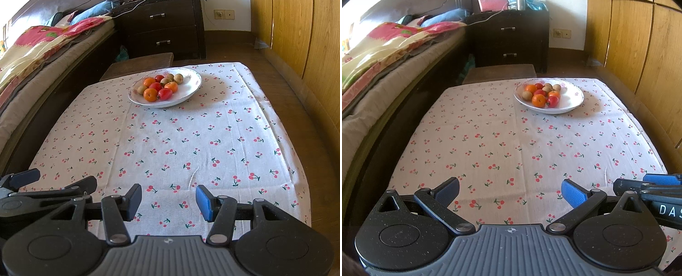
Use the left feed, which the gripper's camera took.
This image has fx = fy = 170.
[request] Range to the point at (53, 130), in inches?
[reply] Somewhere near 16.7 inches.
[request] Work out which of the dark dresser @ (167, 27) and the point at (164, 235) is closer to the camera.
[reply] The point at (164, 235) is closest.
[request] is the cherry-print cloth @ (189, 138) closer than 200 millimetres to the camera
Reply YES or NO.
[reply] NO.
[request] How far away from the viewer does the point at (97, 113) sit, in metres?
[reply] 0.436 metres.
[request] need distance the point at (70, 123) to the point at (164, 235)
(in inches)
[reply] Around 15.8 inches.
